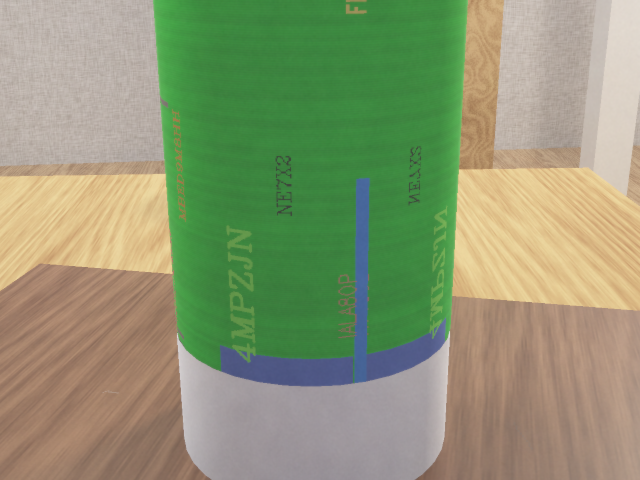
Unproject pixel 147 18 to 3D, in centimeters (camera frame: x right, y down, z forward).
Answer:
(-63.0, -80.9, 303.2)

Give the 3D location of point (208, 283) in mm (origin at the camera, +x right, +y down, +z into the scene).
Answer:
(-31, 12, 230)

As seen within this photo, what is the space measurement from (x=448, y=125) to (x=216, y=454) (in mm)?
118

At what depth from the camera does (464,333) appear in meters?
0.349

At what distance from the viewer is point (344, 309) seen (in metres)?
0.222

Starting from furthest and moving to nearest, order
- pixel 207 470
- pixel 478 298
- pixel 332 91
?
pixel 478 298 > pixel 207 470 > pixel 332 91

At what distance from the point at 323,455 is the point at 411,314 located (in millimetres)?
48

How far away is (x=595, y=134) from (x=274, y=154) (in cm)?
242.5

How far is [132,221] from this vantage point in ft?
1.612

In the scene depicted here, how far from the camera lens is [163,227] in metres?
0.481

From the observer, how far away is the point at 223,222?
21.9cm

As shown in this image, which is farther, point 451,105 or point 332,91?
point 451,105

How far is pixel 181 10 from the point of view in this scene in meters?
0.208

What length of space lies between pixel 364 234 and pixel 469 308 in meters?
0.169

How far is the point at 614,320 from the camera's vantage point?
36.0cm

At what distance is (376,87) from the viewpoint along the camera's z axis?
0.204 m

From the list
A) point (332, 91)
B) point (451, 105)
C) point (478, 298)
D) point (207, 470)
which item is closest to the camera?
point (332, 91)

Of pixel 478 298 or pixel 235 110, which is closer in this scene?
pixel 235 110

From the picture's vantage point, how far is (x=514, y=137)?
3342 millimetres

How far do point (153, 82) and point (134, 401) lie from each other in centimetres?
294.0

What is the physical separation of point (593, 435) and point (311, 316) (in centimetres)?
11.7

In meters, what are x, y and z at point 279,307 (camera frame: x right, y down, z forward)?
(-0.011, 0.018, 0.221)
